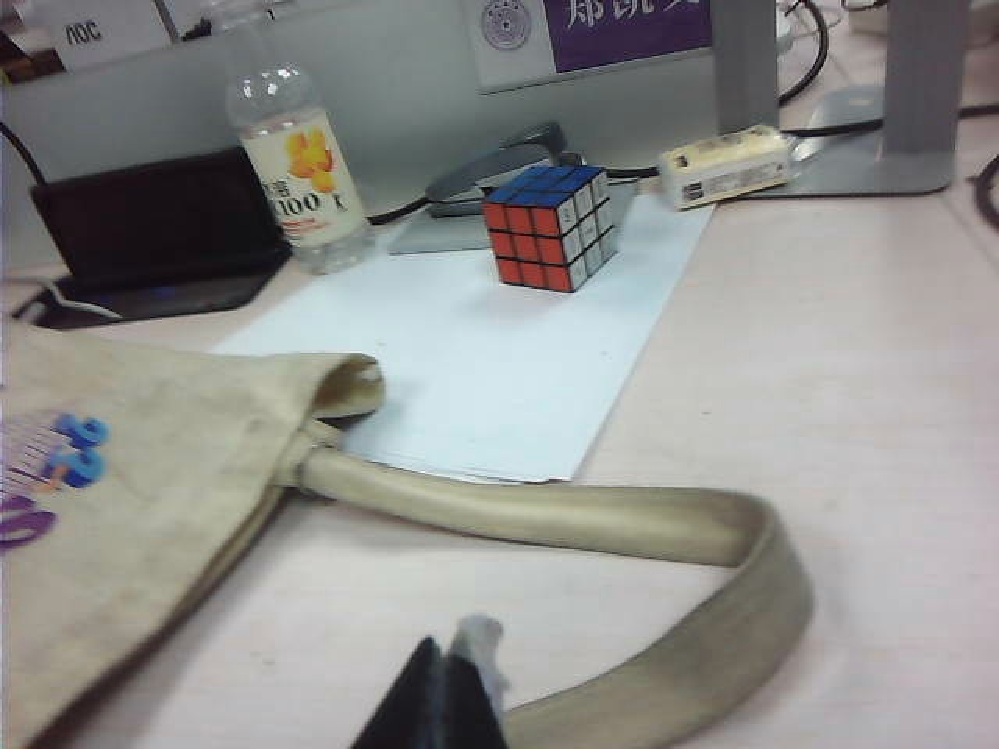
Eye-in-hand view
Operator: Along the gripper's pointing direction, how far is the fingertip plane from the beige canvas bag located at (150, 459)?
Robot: Approximately 21.3 centimeters.
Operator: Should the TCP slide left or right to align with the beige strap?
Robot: For the beige strap, it's right.
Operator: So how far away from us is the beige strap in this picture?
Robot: I'd say 20.7 centimeters.
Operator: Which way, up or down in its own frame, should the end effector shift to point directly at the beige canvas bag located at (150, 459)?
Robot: The gripper should go down.
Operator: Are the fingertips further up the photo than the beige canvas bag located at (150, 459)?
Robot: No.
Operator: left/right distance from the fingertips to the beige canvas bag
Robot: Something like 17.3 centimeters to the left.
